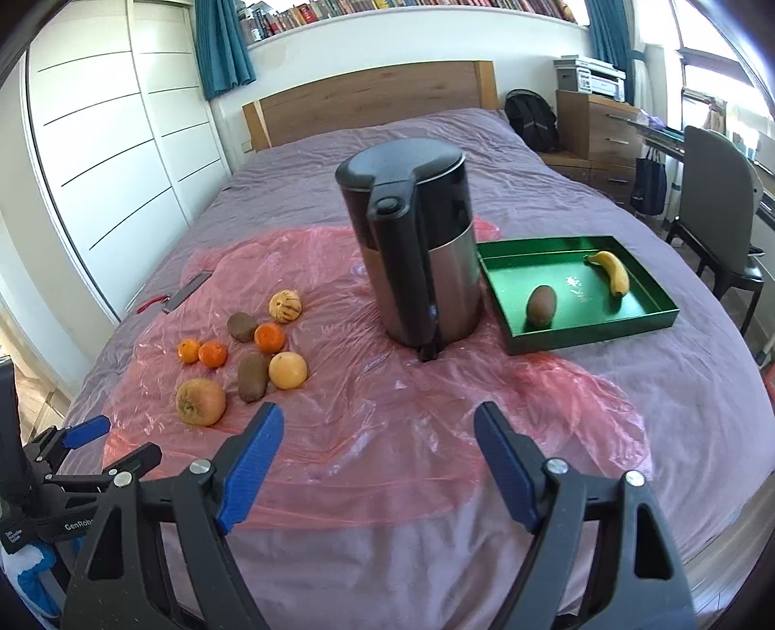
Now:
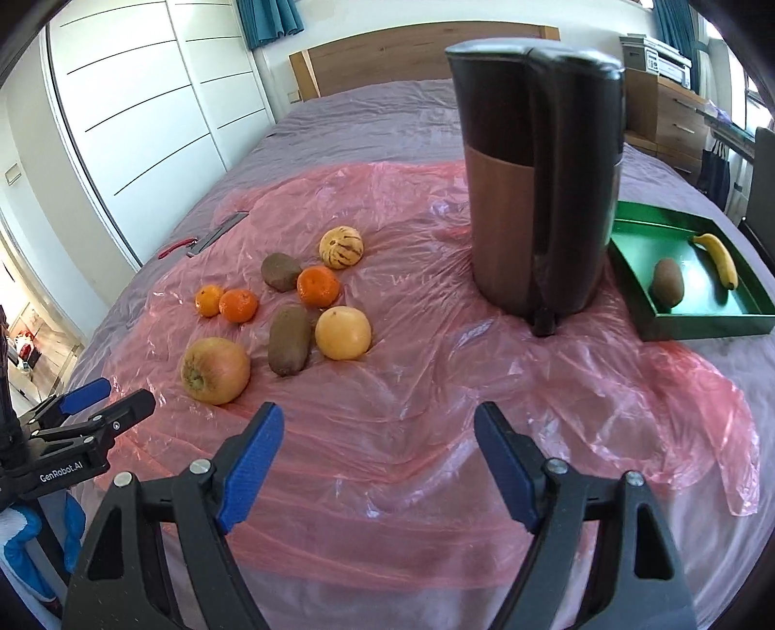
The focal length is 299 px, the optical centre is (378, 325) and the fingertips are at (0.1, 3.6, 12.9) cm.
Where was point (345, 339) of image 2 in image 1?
[289, 374]
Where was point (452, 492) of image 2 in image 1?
[359, 464]
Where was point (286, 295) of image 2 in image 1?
[247, 345]
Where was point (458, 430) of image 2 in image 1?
[359, 426]
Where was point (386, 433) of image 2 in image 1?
[317, 433]
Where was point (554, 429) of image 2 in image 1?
[426, 422]
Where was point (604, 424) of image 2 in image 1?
[462, 416]
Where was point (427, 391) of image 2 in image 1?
[342, 404]
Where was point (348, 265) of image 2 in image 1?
[290, 320]
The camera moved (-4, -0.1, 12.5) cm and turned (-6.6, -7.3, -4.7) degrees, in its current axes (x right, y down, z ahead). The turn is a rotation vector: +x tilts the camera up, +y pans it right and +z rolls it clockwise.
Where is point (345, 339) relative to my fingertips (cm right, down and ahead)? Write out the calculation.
In image 1: (289, 374)
Lens distortion: too large to triangulate
Depth by eye ~ 26.1 cm
Right of the camera = (x - centre x) * depth / focal length = (345 - 378) * 26.1 / 299 = -2.9 cm
Down from the camera = (y - centre y) * depth / focal length = (339 - 325) * 26.1 / 299 = 1.2 cm
From the fingertips = (right, down, depth) - fingertips = (-2.9, 1.2, 26.1) - (0.1, 3.6, 12.9) = (-3.0, -2.4, 13.2) cm
Between the fingers? no
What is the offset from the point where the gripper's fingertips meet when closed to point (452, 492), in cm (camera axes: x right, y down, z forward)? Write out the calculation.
In image 1: (359, 464)
Lens distortion: too large to triangulate
Depth by eye ~ 16.2 cm
Right of the camera ~ 4.6 cm
Down from the camera ~ 10.4 cm
From the fingertips = (right, down, depth) - fingertips = (4.6, 10.4, 16.2) - (0.1, 3.6, 12.9) = (4.5, 6.8, 3.3) cm
Between the fingers? no
